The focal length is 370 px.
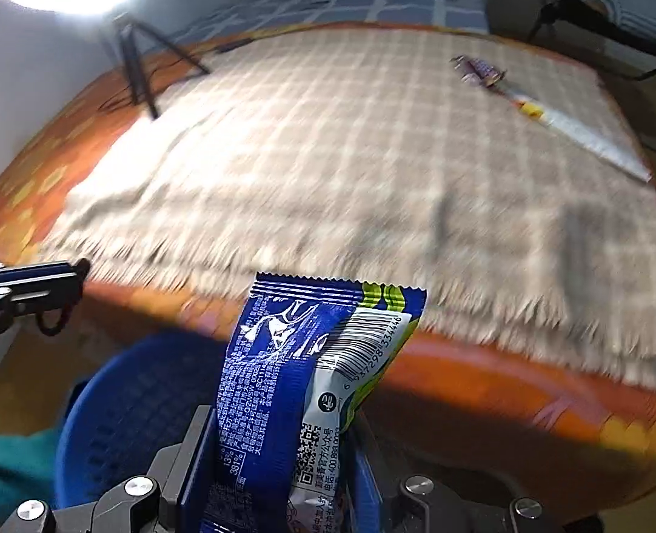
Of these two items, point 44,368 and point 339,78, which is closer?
point 339,78

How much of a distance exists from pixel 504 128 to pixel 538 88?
0.483 feet

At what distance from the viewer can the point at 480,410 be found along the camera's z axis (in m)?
0.19

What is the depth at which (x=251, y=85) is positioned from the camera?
0.46 metres

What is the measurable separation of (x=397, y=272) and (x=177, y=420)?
0.32m

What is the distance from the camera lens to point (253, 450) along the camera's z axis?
0.09 metres

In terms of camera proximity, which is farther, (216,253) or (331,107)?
(331,107)

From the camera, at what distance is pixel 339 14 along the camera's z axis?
29.59 inches

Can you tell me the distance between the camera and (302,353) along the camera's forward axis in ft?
0.34

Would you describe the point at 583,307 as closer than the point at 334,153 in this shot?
Yes

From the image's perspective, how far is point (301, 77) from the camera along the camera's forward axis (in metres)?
0.45

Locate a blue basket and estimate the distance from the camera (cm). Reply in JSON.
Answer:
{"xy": [117, 421], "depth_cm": 31.2}

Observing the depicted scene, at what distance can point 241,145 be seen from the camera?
0.37 metres

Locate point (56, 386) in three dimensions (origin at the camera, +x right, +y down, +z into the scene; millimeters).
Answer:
(-559, 234, 592)

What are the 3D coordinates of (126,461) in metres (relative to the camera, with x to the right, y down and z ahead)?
(-0.216, 0.208, 0.320)

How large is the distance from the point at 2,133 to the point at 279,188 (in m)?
0.85

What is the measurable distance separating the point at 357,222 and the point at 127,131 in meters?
0.41

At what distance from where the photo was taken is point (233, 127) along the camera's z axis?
1.292ft

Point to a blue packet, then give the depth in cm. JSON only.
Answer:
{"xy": [311, 402], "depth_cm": 9.3}
